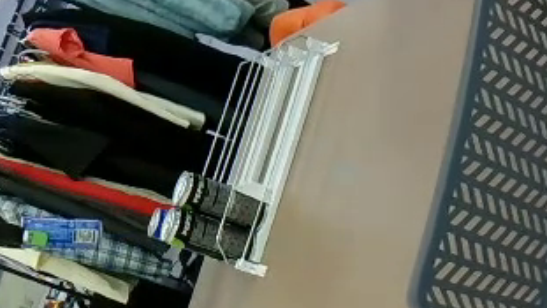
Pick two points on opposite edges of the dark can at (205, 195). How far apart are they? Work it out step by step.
True size ~ 13.5 cm
Edges: (176, 186), (259, 213)
Size in the image = sqrt((259 - 176)**2 + (213 - 186)**2) = 87 px
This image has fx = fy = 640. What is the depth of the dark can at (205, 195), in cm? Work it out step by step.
Depth = focal length * true size / size in the image = 640 * 13.5 / 87 = 99.3 cm
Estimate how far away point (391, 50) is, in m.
0.799
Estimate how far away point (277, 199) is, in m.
0.963
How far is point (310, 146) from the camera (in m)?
0.929
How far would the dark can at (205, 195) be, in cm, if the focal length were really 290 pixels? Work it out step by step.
Depth = focal length * true size / size in the image = 290 * 13.5 / 87 = 45.0 cm
